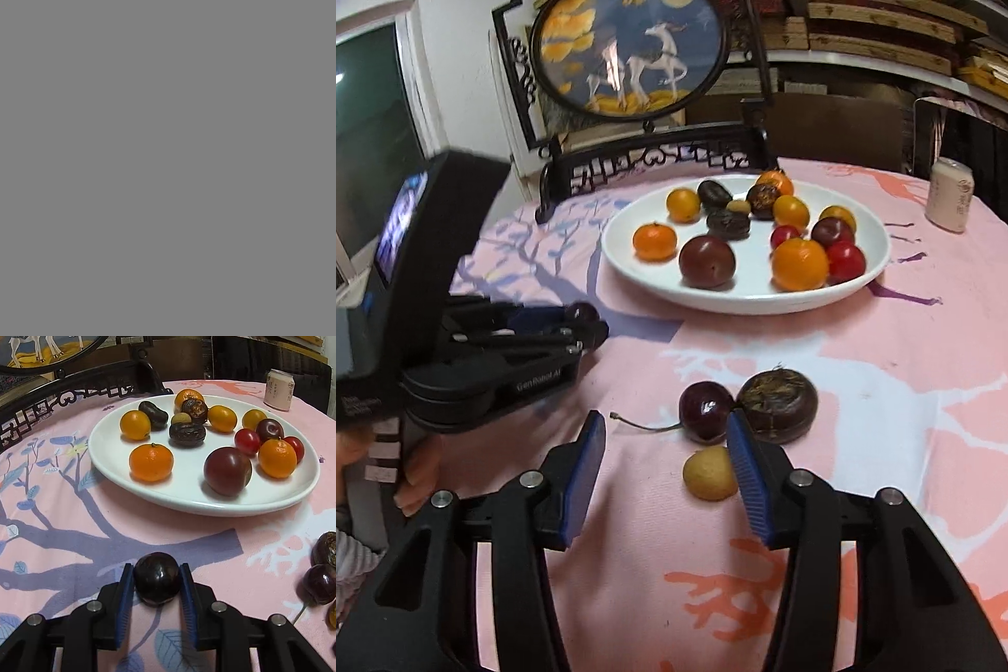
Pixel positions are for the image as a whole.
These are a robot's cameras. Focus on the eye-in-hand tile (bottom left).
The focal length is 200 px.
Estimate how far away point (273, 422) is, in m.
0.185
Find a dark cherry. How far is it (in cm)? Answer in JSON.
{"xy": [157, 578], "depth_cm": 10.6}
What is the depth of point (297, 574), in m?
0.118
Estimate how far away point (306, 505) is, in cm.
15.8
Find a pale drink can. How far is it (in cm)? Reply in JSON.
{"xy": [279, 394], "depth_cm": 30.5}
